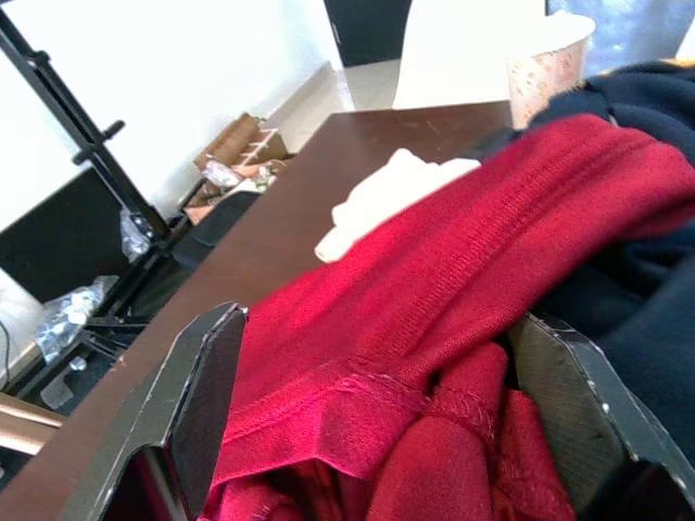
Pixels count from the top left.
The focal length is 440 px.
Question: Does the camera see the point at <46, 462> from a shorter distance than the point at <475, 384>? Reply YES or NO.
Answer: NO

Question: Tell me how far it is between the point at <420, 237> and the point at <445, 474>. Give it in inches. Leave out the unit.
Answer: 2.6

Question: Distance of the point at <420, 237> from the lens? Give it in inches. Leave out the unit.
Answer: 5.1

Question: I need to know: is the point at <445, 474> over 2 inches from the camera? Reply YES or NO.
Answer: YES

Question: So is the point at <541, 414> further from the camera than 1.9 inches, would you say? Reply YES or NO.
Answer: YES

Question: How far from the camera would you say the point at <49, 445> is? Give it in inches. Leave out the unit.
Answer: 15.9

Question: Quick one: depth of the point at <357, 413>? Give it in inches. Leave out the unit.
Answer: 3.9

